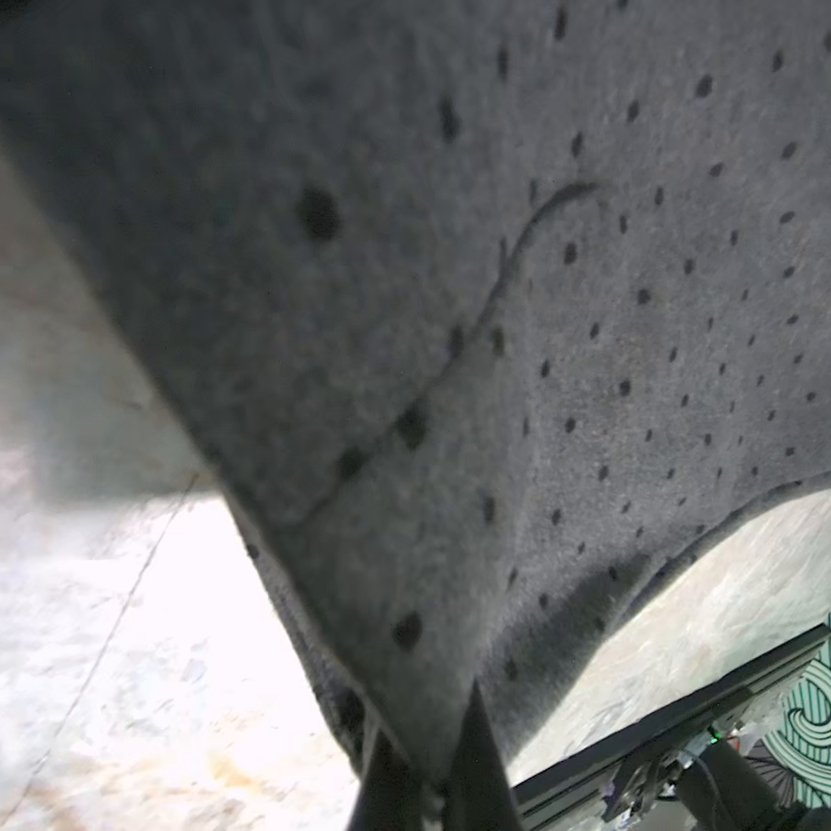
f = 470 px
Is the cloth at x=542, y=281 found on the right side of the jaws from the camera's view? yes
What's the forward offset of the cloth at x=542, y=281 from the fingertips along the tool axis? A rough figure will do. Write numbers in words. forty-seven millimetres
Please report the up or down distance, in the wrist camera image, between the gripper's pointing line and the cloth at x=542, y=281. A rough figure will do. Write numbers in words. sixty-six millimetres up
